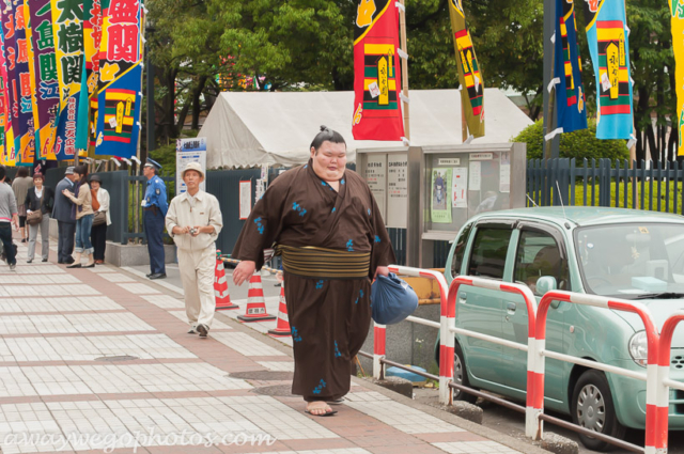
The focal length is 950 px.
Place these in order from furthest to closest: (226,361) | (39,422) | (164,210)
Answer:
(164,210)
(226,361)
(39,422)

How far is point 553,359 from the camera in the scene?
680 centimetres

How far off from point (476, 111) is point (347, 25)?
16136 mm

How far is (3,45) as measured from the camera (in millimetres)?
32656

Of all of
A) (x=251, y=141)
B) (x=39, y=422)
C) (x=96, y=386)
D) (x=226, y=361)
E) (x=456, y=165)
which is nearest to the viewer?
(x=39, y=422)

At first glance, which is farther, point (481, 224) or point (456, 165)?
point (456, 165)

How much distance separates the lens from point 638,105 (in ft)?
105

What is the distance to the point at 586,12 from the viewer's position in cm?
1066

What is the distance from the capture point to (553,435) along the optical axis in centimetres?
592

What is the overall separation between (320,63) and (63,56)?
8362mm

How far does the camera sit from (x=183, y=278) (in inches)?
408

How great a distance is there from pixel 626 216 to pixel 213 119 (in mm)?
16034

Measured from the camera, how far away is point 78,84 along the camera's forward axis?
22.8m

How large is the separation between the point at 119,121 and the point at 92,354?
34.9 feet

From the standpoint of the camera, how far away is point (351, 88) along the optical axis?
30203 mm

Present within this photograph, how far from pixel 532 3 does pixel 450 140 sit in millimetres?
6804

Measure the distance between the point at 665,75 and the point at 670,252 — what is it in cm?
2548

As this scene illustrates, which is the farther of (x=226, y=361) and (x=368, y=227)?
(x=226, y=361)

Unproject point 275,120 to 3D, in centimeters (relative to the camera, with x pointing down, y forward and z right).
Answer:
(-243, 2162, -152)

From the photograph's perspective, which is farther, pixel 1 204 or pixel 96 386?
pixel 1 204

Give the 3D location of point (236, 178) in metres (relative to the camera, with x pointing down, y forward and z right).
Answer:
(-0.94, 18.66, -2.07)

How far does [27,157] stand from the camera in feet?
102

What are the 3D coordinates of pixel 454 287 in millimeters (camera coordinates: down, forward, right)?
(437, 6824, 809)
